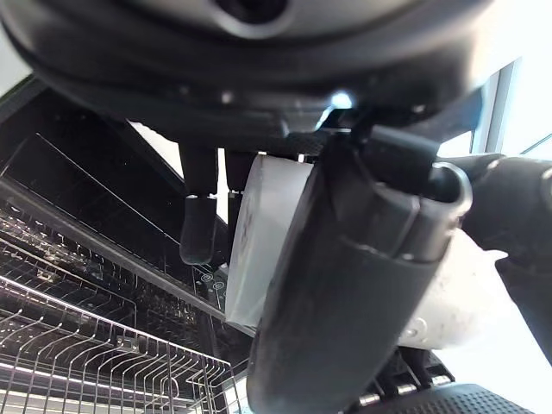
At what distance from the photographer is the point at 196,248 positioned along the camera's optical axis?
14.3 centimetres

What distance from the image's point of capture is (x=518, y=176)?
0.247 ft

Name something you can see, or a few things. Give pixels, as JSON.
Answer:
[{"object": "dishwasher rack", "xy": [94, 345]}, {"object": "white cup", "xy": [258, 232]}]

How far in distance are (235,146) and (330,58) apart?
0.05 meters

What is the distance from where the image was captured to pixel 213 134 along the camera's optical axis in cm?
6.5

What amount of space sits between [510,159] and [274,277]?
0.247 feet

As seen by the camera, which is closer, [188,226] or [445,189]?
[445,189]

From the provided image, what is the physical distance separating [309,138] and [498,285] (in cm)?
8.9

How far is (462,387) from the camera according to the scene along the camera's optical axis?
115mm

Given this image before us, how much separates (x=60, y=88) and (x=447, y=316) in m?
0.13

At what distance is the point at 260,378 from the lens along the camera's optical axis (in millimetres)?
75

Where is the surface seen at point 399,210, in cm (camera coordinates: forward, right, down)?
(4.7, 2.0, -0.1)

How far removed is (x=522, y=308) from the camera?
95 millimetres

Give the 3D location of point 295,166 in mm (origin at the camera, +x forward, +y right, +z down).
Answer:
(96, 3, -18)

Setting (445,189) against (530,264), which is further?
(530,264)

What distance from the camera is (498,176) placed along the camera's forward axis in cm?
7.9

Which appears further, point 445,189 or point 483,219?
point 483,219

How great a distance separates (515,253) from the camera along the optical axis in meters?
0.09
